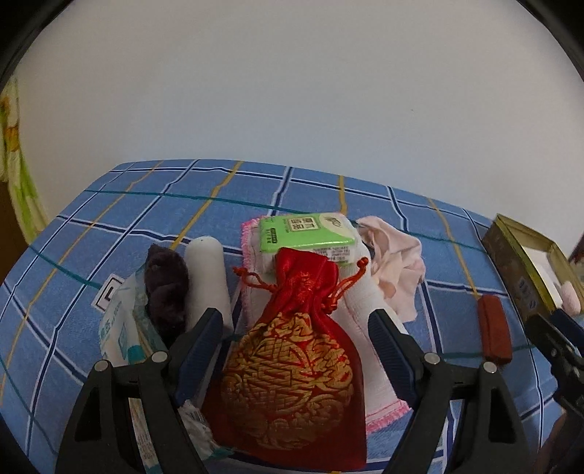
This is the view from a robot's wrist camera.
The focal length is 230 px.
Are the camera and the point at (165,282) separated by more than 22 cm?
Nope.
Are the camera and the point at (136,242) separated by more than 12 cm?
Yep.
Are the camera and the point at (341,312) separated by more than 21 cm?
Nope.
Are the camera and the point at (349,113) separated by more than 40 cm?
Nope.
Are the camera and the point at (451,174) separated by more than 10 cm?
Yep.
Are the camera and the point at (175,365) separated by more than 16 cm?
Nope.
